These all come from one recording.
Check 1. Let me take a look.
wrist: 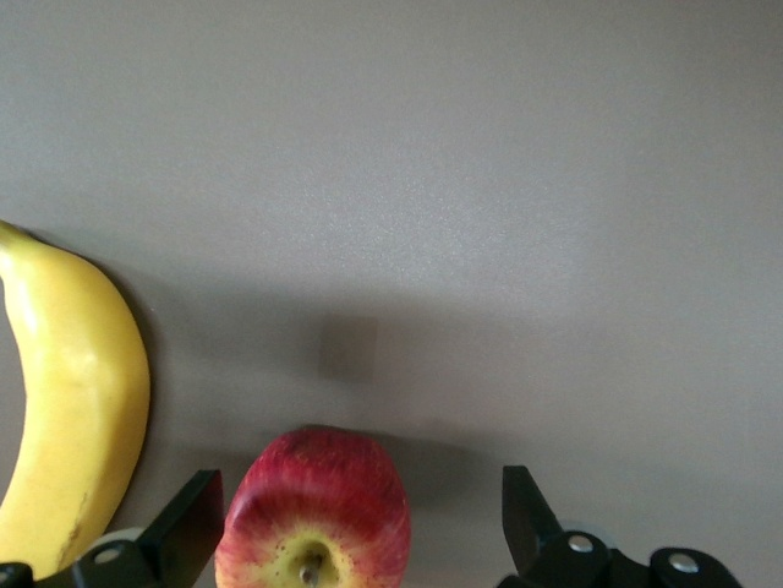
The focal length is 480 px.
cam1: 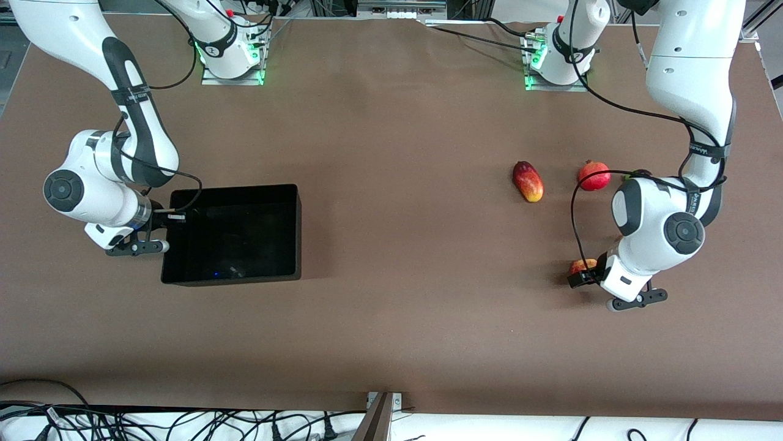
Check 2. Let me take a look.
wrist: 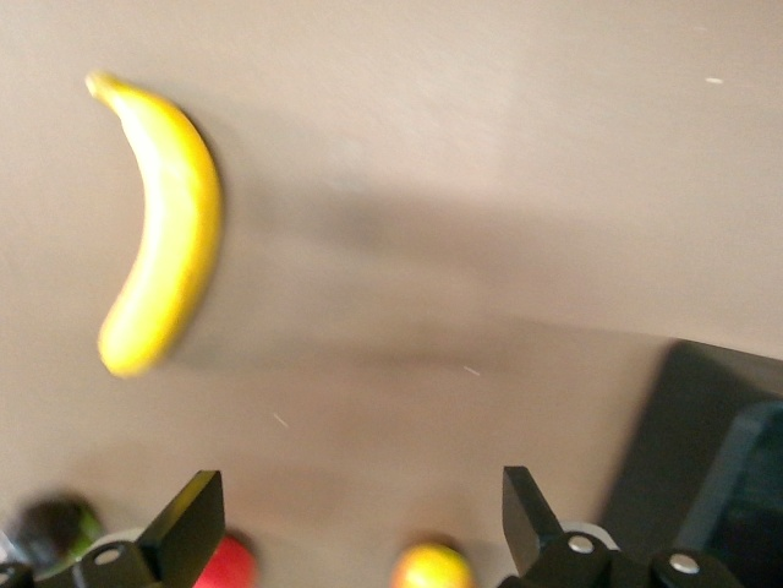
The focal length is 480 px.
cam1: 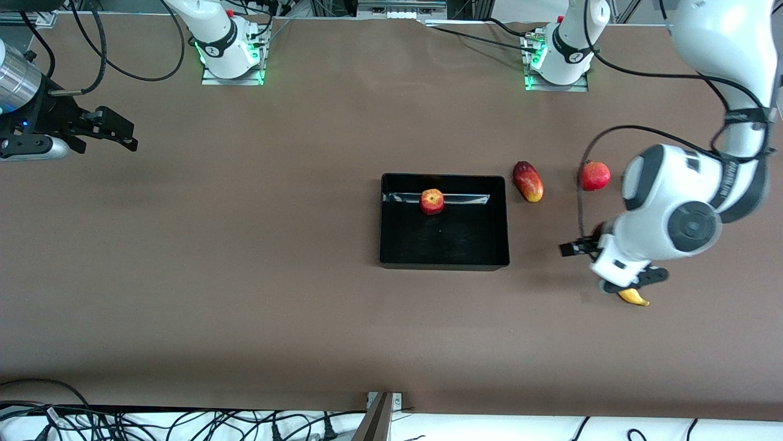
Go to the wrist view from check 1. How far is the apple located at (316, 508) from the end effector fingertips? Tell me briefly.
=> Around 19 mm to the apple located at (316, 508).
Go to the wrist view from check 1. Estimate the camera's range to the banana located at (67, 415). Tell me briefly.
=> 173 mm.
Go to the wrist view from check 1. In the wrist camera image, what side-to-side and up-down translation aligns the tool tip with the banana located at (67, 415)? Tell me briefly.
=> Shift it 110 mm left and 18 mm up.
